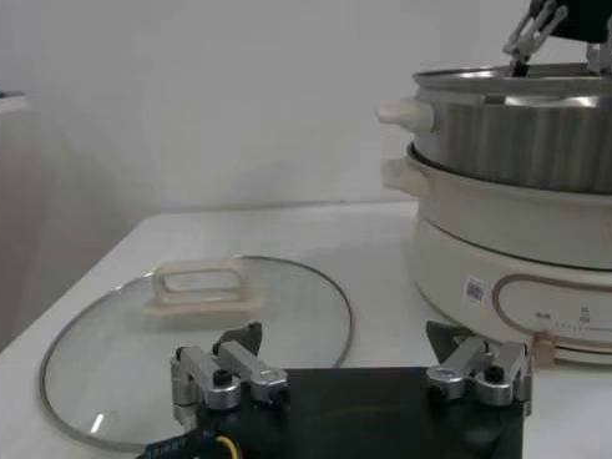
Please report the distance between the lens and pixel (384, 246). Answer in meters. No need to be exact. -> 0.56 metres
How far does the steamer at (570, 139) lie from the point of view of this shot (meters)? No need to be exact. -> 0.26 metres
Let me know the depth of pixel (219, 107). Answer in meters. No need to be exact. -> 0.68 metres
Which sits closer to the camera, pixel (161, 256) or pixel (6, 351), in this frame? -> Pixel (6, 351)
